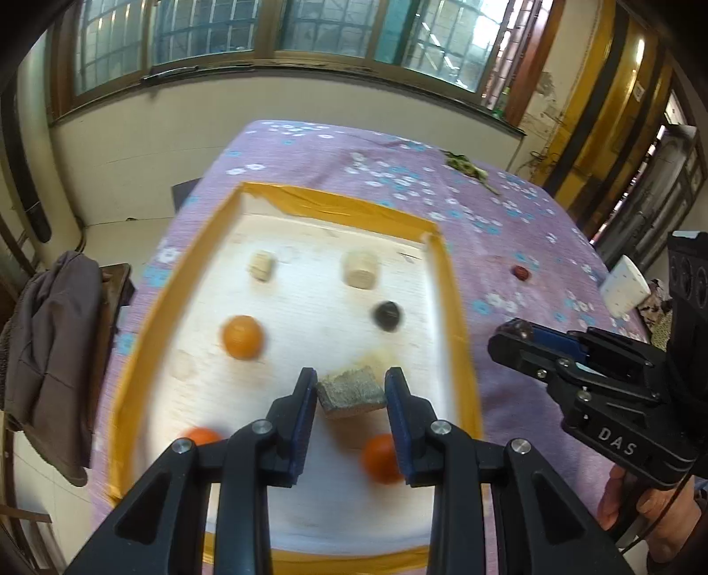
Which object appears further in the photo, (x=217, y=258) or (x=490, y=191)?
(x=490, y=191)

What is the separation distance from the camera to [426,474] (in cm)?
6.4

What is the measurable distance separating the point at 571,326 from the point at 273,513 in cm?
42.0

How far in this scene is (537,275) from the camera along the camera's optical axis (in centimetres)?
34.8

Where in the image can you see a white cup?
(624, 289)

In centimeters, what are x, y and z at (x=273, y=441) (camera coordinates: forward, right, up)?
(7.3, -2.3, -4.2)

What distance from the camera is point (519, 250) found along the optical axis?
1.240 feet

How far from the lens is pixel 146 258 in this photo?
3.690 ft

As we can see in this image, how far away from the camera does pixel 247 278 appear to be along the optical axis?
0.233 m

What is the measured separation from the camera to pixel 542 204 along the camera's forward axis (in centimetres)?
58.1

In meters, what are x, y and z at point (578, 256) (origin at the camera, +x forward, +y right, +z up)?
(0.453, 0.525, 0.110)

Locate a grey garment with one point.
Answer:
[49,350]

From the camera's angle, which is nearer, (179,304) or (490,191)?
(179,304)

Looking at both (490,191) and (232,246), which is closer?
(232,246)

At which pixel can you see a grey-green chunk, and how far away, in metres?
[352,394], 0.102 metres

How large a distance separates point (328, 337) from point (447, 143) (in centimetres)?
134.8

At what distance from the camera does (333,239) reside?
0.953 feet

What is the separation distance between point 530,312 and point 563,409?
0.826 ft

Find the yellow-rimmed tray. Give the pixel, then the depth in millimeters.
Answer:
[447,282], 248 millimeters

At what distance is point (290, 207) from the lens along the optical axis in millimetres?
284

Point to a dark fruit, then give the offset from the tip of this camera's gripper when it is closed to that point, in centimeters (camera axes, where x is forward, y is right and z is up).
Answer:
(387, 314), offset (9.4, 3.2, 2.6)

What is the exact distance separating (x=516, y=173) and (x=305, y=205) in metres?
1.584
